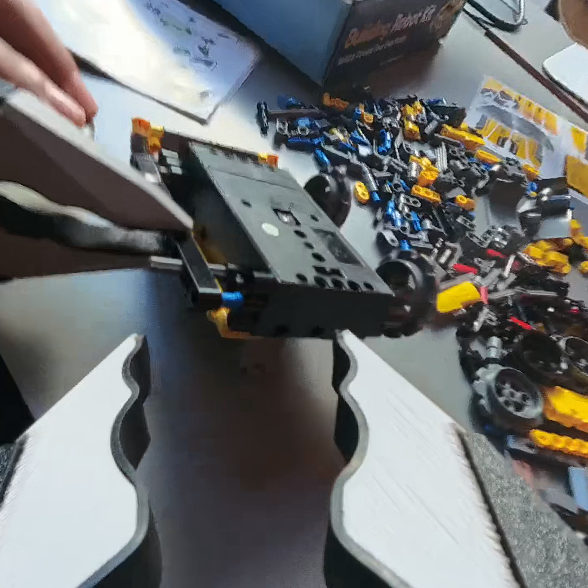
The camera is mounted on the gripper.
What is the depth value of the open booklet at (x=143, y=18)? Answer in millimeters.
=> Roughly 372 mm from the viewpoint.
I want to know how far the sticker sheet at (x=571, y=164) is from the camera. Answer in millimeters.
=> Looks like 470 mm.
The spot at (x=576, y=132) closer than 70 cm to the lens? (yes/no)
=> Yes
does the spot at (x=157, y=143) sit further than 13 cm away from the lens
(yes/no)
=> Yes
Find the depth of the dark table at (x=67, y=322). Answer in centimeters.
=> Estimated at 19.9 cm.
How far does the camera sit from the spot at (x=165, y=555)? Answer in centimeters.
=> It's roughly 15.1 cm from the lens.
